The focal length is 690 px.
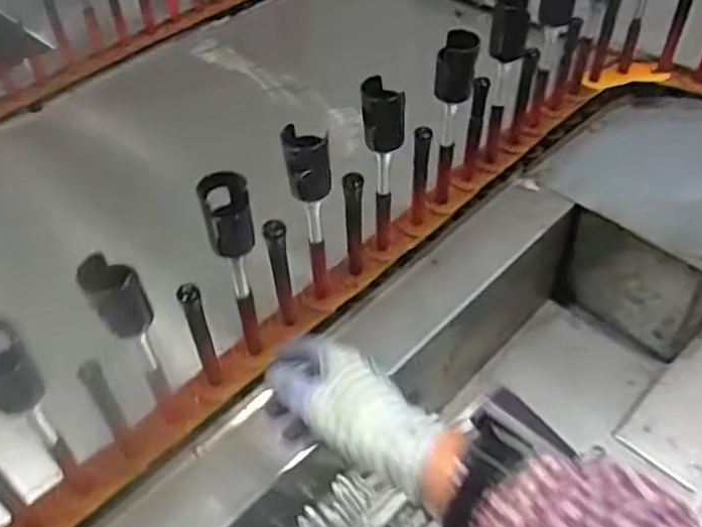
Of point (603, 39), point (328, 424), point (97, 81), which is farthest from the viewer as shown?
point (97, 81)

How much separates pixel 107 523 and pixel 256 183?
62.0cm

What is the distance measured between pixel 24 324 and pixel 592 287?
854mm

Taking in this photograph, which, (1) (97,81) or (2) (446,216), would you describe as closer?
(2) (446,216)

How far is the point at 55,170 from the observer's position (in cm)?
106.7

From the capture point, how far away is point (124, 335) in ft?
1.768

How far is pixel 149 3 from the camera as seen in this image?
1.124m

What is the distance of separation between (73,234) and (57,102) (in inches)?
8.28

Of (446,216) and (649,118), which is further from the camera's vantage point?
(649,118)

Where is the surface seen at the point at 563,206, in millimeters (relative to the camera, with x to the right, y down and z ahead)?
(268, -73, 883)

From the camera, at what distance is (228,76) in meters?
1.080

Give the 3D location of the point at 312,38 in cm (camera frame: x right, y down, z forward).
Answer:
(-7.8, -45.8, 138.5)

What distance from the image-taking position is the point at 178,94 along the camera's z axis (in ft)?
3.568

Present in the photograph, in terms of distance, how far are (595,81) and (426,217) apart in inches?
14.65

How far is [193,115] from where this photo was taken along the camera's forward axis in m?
1.097

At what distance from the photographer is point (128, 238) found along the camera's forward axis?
1125 mm

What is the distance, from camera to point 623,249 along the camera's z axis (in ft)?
2.859

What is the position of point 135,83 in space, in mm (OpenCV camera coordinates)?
(-344, -287, 1071)

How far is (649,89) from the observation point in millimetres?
1011

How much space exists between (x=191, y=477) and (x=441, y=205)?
1.386 ft

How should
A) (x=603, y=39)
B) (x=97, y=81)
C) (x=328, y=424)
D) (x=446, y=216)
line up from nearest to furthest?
1. (x=328, y=424)
2. (x=446, y=216)
3. (x=603, y=39)
4. (x=97, y=81)

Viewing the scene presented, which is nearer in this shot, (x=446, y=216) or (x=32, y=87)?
(x=446, y=216)

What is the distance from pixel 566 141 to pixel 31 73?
2.679 feet
